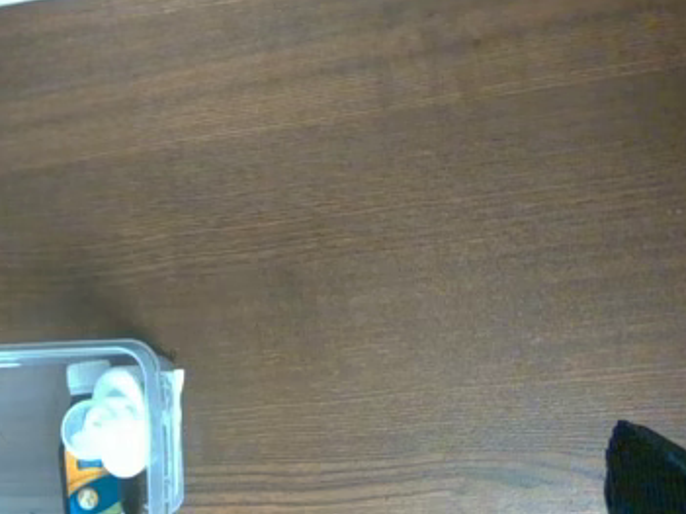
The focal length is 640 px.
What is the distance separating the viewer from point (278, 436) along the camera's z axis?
450 mm

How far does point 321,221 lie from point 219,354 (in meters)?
0.123

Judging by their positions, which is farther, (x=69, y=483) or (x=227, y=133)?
(x=227, y=133)

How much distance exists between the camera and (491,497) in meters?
0.447

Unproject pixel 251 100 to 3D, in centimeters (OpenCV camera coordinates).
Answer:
(-7.3, -12.3, 48.9)

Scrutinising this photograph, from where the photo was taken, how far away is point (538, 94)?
0.490 meters

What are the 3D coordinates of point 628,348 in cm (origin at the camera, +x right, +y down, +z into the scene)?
(19.1, 6.2, 46.2)

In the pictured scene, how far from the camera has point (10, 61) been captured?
49.4cm

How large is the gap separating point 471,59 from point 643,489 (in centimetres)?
44.7

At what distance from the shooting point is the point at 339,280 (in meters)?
0.467

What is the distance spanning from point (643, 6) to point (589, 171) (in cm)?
13.5

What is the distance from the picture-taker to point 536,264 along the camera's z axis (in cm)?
47.1

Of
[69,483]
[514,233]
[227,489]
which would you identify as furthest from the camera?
[514,233]

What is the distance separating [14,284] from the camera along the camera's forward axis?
0.465m

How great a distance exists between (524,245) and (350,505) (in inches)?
8.61

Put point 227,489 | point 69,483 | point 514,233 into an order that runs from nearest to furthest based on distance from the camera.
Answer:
point 69,483 < point 227,489 < point 514,233

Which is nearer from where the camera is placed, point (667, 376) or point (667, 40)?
point (667, 376)

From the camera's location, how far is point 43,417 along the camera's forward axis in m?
0.449

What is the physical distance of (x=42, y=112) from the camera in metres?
0.487

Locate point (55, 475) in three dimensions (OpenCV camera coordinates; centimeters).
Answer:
(-21.0, 16.1, 44.3)

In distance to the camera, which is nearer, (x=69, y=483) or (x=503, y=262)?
(x=69, y=483)

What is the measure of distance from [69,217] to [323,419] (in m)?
0.247

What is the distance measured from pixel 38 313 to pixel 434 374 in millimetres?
299
